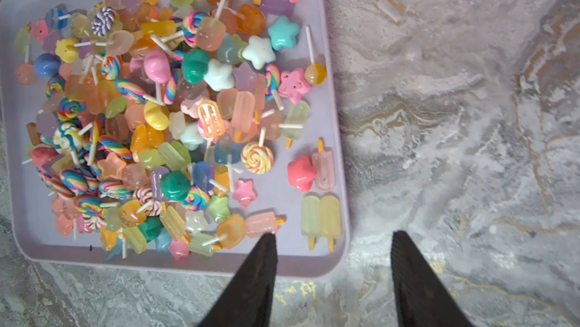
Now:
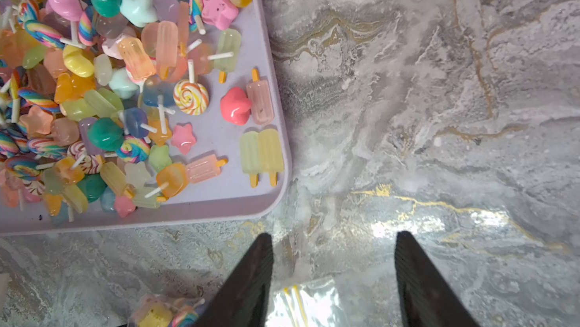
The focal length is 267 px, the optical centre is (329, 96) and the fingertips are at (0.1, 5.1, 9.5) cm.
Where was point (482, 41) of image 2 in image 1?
[541, 143]
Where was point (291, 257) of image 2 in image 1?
[340, 319]
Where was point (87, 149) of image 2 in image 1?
[153, 195]
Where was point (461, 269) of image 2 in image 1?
out of view
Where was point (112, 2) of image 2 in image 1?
[200, 73]
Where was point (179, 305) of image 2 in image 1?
out of view
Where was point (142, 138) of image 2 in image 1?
[206, 191]
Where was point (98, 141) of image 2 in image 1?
[169, 193]
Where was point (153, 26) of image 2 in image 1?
[230, 92]
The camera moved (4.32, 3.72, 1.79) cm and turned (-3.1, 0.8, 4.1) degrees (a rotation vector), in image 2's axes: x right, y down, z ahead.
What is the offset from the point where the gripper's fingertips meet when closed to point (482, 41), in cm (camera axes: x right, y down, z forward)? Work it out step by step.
Same point in image 1: (541, 143)
Lens distortion: small, but non-square pixels can throw off triangulation
Estimated depth ~ 14.7 cm
Right of the camera ~ 8.4 cm
Down from the camera ~ -2.8 cm
Offset = (right, down, depth) - fingertips = (8.4, -2.8, 14.7) - (0.1, 5.1, 9.5) = (8.3, -7.9, 5.2) cm
If I closed now, would that point be between the fingertips? no
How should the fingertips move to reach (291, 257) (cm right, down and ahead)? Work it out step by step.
Same point in image 1: (340, 319)
Lens distortion: small
Without the rotation = (340, 319) rotated by (3.1, -0.8, -4.1) degrees = (351, 294)
Shift in x = 351 - 291 = 60 px
Pixels from centre = 351 - 329 = 22 px
Depth = (focal length * move right - pixels from centre * move ahead) / shift = (267 * 4.32 - 22 * 1.79) / 60 = (1153.44 - 39.38) / 60 = 1114.06 / 60 = 18.6 cm
Right of the camera ~ -2.7 cm
Down from the camera ~ 10.5 cm
Offset = (right, down, depth) - fingertips = (-2.7, 10.5, 18.6) - (0.1, 5.1, 9.5) = (-2.8, 5.4, 9.1) cm
If I closed now, would that point be between the fingertips? no
